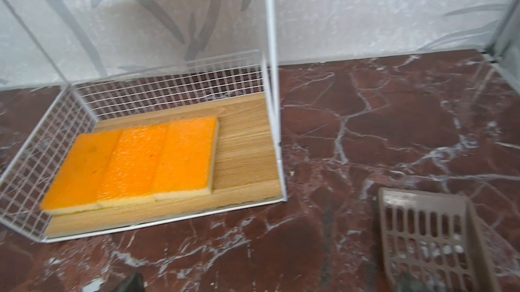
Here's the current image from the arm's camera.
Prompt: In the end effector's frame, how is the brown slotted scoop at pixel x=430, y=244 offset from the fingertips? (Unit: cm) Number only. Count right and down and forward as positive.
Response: [17.0, 11.3, 11.8]

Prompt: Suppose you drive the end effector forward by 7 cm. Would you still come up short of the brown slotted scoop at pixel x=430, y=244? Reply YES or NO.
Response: YES.

